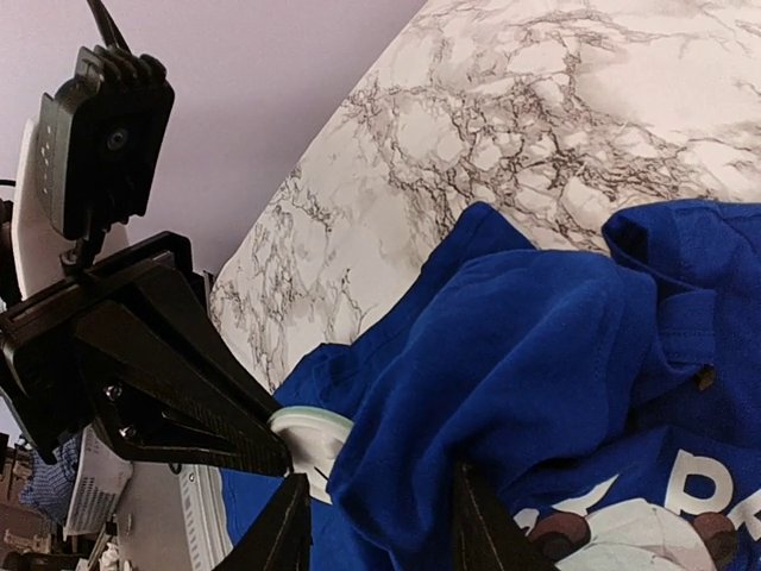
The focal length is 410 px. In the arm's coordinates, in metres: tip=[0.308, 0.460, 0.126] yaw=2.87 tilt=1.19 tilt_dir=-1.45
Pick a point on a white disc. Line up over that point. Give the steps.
White disc: pixel (315, 433)
Going straight down, the gripper lands at: (379, 491)
Error right in the image ≈ -0.018 m
Error up in the image ≈ 0.017 m
Image right, in the arm's axes = (cos(yaw), sin(yaw)) = (cos(2.87), sin(2.87)) = (-0.963, 0.268)
Image up, in the arm's axes = (-sin(yaw), cos(yaw)) = (-0.268, -0.963)
Move = error right · image right + error up · image up = -0.018 · (-0.963, 0.268) + 0.017 · (-0.268, -0.963) = (0.013, -0.021) m
New position = tip + move = (0.308, 0.460) + (0.013, -0.021) = (0.321, 0.439) m
Length of the move = √(0.013² + (-0.021)²) = 0.025 m
Lined up to begin with (within 0.02 m)? 0.025 ≥ 0.02, so no
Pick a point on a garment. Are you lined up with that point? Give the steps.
Garment: pixel (590, 377)
Going straight down, the gripper lands at: (379, 491)
Error right in the image ≈ 0.048 m
Error up in the image ≈ 0.025 m
Image right, in the arm's axes = (cos(yaw), sin(yaw)) = (cos(2.87), sin(2.87)) = (-0.963, 0.268)
Image up, in the arm's axes = (-sin(yaw), cos(yaw)) = (-0.268, -0.963)
Move = error right · image right + error up · image up = 0.048 · (-0.963, 0.268) + 0.025 · (-0.268, -0.963) = (-0.053, -0.011) m
New position = tip + move = (0.308, 0.460) + (-0.053, -0.011) = (0.255, 0.449) m
Length of the move = √((-0.053)² + (-0.011)²) = 0.054 m
Lined up (within 0.02 m)? 0.054 ≥ 0.02, so no
